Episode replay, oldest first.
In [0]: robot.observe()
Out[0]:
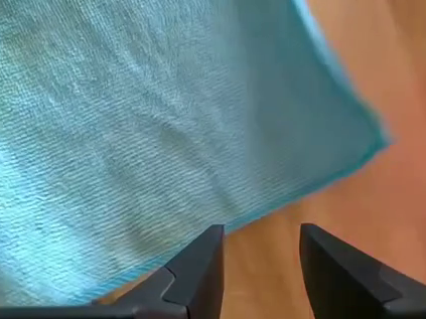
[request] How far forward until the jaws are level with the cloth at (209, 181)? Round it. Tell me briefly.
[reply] Roughly 0.05 m ahead of the tips.
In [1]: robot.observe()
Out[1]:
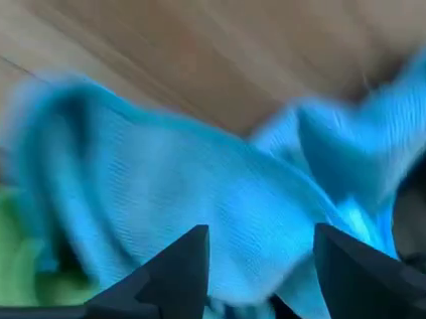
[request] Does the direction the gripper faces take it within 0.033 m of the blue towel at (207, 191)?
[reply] Yes
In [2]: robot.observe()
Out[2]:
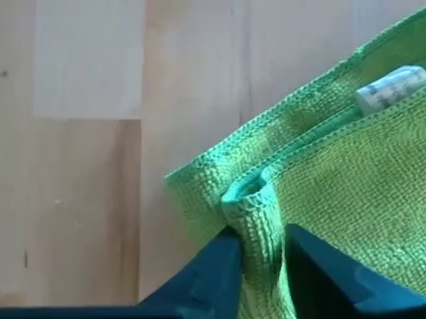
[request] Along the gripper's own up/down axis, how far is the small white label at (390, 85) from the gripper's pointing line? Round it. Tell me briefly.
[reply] 0.05 m up.
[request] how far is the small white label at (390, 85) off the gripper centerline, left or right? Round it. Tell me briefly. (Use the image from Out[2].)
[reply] Roughly 0.05 m to the right.
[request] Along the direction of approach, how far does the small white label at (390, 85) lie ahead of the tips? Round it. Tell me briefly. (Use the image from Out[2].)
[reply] 0.03 m in the pointing direction.
